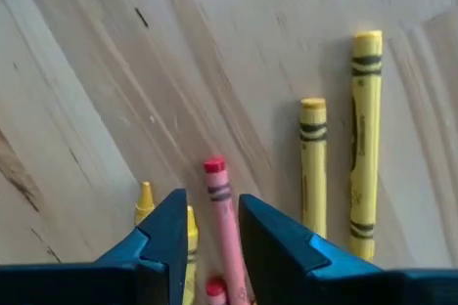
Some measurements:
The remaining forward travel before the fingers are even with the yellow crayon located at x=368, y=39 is 1.6 centimetres.
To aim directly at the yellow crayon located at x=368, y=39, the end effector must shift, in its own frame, up.
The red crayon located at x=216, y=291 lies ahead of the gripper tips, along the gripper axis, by 1.6 centimetres.
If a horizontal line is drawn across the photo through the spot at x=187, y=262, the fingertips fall above it.
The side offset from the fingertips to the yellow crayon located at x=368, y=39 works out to 4.9 centimetres right.
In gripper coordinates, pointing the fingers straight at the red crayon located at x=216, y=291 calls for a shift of 0.2 centimetres right and 5.4 centimetres down.
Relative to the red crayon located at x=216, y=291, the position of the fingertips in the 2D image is higher.
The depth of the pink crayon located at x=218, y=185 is 12.8 centimetres.
